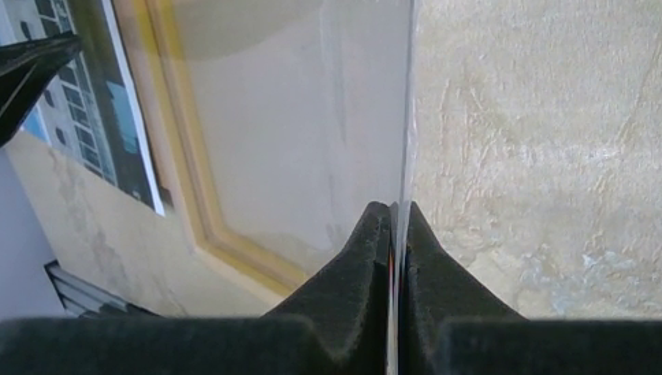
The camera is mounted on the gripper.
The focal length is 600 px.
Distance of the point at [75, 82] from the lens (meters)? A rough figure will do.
It's 0.49 meters away.
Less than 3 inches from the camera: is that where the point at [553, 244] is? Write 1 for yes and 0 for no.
0
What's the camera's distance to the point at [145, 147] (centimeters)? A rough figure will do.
44 centimeters.
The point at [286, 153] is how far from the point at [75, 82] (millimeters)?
It comes to 257 millimeters.
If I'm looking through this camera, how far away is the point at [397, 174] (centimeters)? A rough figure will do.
It's about 26 centimeters away.
